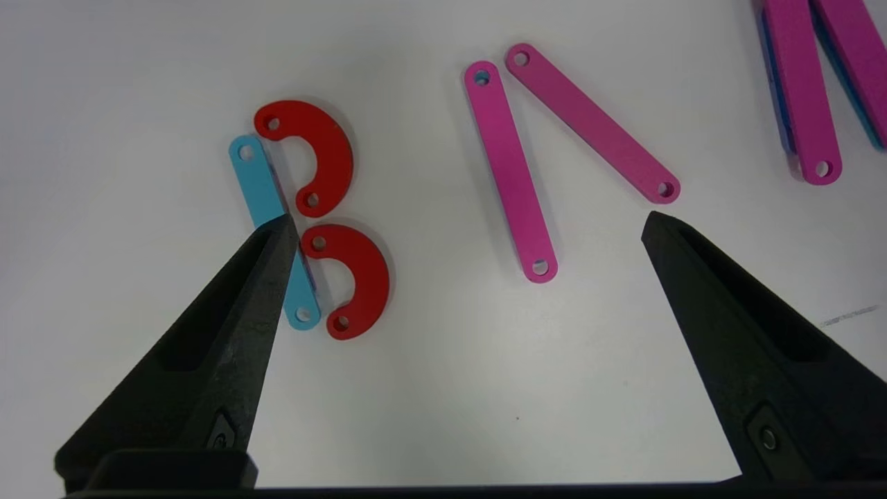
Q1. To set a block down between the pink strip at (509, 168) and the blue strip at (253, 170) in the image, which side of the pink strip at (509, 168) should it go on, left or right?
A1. left

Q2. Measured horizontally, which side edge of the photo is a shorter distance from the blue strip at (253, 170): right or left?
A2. left

